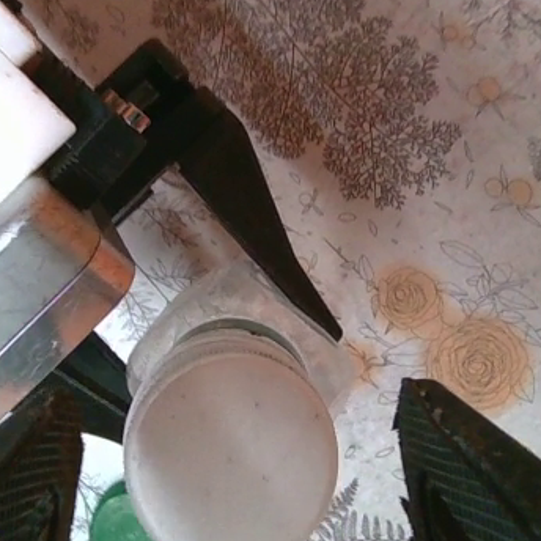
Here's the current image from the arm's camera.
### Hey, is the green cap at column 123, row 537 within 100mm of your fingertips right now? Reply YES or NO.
NO

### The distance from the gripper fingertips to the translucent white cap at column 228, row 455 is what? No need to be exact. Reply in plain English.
Distance from the fingertips to the translucent white cap at column 228, row 455: 12mm.

